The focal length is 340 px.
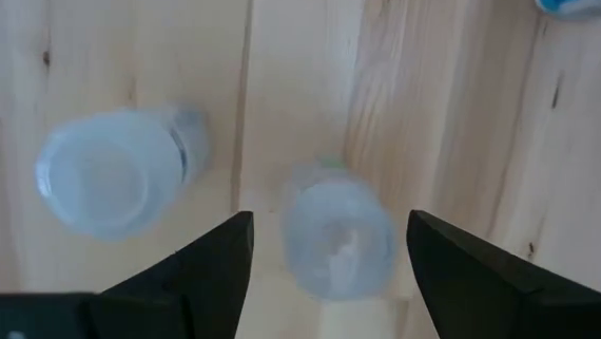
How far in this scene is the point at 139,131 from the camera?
0.09 m

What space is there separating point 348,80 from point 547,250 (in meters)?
0.13

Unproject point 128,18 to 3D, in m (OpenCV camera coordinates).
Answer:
(-0.065, -0.057, 0.128)

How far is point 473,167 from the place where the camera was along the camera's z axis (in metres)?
0.15

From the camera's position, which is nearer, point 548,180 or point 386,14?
point 386,14

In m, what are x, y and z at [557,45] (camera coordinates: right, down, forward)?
(0.109, -0.053, 0.146)

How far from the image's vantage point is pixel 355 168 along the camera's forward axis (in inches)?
5.91

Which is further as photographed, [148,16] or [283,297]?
[283,297]

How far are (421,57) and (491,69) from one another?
0.03 m

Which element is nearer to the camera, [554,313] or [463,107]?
[554,313]

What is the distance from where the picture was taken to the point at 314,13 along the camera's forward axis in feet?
0.44

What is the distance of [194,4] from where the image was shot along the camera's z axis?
5.09 inches

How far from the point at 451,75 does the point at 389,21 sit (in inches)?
1.38

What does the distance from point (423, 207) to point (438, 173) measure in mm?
17

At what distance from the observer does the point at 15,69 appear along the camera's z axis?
128 millimetres

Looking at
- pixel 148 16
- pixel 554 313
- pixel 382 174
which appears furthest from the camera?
pixel 382 174

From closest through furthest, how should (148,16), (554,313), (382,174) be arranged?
(554,313) < (148,16) < (382,174)

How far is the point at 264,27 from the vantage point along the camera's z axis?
0.13 m

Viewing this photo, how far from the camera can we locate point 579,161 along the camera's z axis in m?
0.16

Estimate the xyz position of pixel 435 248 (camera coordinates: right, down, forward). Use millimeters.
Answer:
(34, 20, 87)

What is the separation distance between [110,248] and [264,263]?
0.07m

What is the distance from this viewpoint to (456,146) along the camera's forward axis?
152mm

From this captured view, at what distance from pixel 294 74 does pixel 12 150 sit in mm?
117
